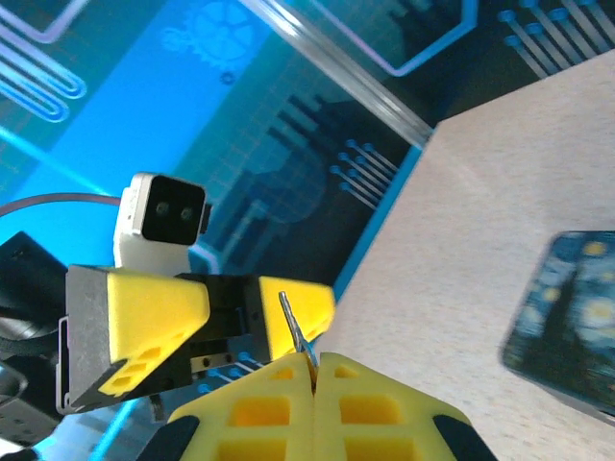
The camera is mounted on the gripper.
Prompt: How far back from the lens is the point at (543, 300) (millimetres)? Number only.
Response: 300

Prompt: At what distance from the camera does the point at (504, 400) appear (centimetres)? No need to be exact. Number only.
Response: 36

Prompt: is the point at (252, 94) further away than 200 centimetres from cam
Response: nope

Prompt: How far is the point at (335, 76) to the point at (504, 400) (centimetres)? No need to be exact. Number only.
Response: 72

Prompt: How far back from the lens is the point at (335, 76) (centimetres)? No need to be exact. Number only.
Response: 84

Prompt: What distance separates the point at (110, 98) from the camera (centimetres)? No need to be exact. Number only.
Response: 70

